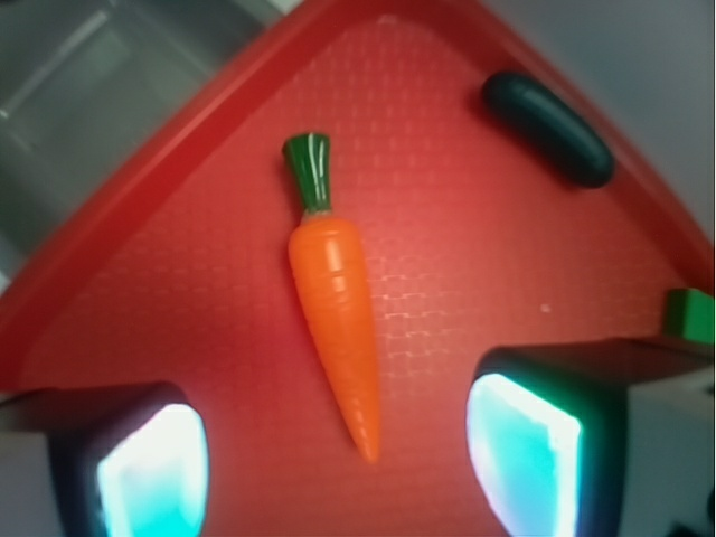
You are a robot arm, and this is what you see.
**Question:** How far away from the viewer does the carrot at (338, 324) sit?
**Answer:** Maybe 131 mm.

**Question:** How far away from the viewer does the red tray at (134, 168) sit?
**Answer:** Maybe 130 mm.

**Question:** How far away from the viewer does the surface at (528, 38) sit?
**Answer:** Maybe 180 mm.

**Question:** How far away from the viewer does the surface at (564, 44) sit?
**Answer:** Maybe 183 mm.

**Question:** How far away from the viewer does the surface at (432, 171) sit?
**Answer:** Maybe 161 mm.

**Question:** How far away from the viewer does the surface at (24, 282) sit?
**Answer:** Maybe 122 mm.

